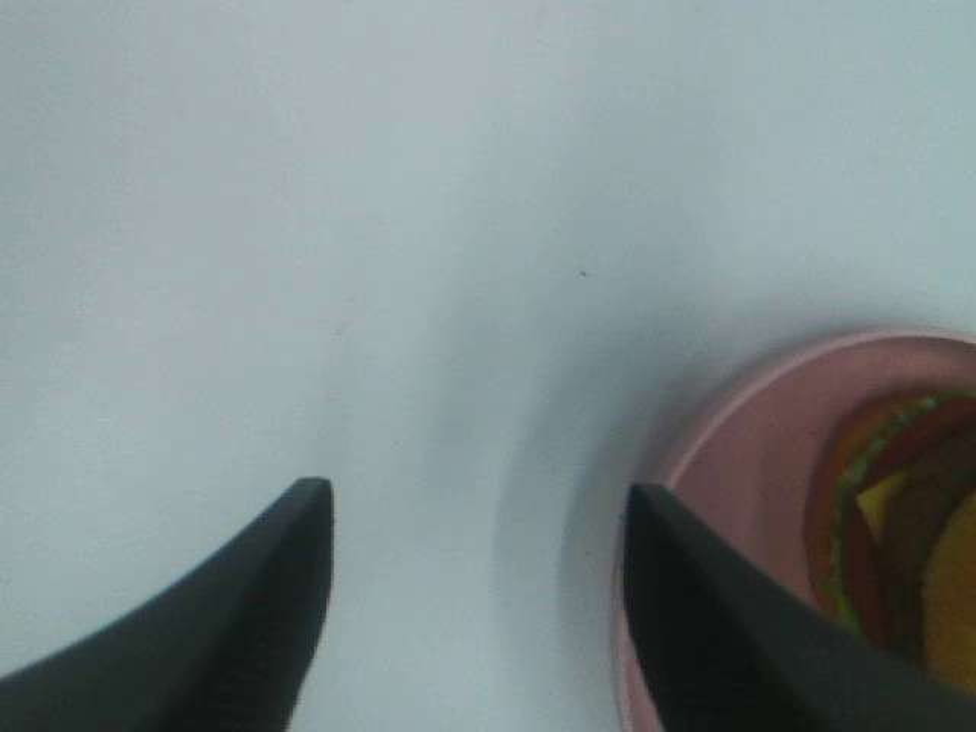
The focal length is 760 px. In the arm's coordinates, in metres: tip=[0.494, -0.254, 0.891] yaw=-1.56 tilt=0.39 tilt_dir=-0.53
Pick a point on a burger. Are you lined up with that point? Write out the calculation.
Burger: pixel (908, 526)
Spot straight below the gripper: (394, 420)
Error right in the picture ≈ 0.145 m
Error up in the picture ≈ -0.027 m
Picture right, in the arm's axes = (cos(yaw), sin(yaw)) = (cos(-1.56), sin(-1.56)) = (0.011, -1.000)
Picture up, in the arm's axes = (-sin(yaw), cos(yaw)) = (1.000, 0.011)
Move = error right × picture right + error up × picture up = 0.145 × (0.011, -1.000) + (-0.027) × (1.000, 0.011) = (-0.025, -0.145) m
New position = tip + move = (0.494, -0.254) + (-0.025, -0.145) = (0.469, -0.399) m
Distance to move = √((-0.025)² + (-0.145)²) = 0.147 m
Lined up (within 0.02 m)? 0.147 ≥ 0.02, so no
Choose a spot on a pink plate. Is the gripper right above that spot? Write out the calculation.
Pink plate: pixel (732, 456)
Spot straight below the gripper: (394, 420)
Error right in the picture ≈ 0.115 m
Error up in the picture ≈ -0.013 m
Picture right, in the arm's axes = (cos(yaw), sin(yaw)) = (cos(-1.56), sin(-1.56)) = (0.011, -1.000)
Picture up, in the arm's axes = (-sin(yaw), cos(yaw)) = (1.000, 0.011)
Move = error right × picture right + error up × picture up = 0.115 × (0.011, -1.000) + (-0.013) × (1.000, 0.011) = (-0.012, -0.115) m
New position = tip + move = (0.494, -0.254) + (-0.012, -0.115) = (0.482, -0.369) m
Distance to move = √((-0.012)² + (-0.115)²) = 0.116 m
Lined up (within 0.02 m)? 0.116 ≥ 0.02, so no
